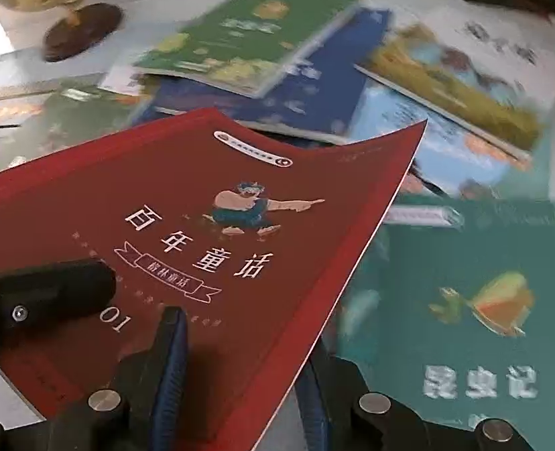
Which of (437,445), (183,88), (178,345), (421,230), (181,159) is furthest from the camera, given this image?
(183,88)

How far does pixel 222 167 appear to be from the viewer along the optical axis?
0.22 metres

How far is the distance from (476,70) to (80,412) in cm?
39.0

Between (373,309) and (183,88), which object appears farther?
(183,88)

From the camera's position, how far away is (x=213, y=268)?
0.15 meters

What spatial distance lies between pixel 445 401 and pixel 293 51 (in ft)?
0.99

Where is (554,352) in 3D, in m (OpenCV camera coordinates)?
(0.162, 0.073, 0.193)

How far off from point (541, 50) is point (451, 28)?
0.356 feet

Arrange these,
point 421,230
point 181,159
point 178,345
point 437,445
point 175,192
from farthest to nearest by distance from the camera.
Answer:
point 421,230
point 181,159
point 175,192
point 178,345
point 437,445

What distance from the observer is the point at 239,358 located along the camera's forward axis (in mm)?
106

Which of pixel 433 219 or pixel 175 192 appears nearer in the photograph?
pixel 175 192

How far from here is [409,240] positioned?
0.814ft

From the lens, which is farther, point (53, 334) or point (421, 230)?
point (421, 230)

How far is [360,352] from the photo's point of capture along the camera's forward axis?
219 millimetres

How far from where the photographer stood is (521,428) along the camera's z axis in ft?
0.58

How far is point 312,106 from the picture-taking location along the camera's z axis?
12.45 inches

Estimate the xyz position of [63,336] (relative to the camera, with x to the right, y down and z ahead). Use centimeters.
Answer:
(-6.6, 3.5, 11.4)

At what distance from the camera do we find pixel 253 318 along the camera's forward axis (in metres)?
0.12

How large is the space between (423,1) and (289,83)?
25.0 centimetres

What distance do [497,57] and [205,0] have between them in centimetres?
39.0

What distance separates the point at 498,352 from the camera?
202mm

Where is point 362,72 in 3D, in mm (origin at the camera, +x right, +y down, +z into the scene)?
(76, -131, 336)

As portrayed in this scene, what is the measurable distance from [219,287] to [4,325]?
0.237ft
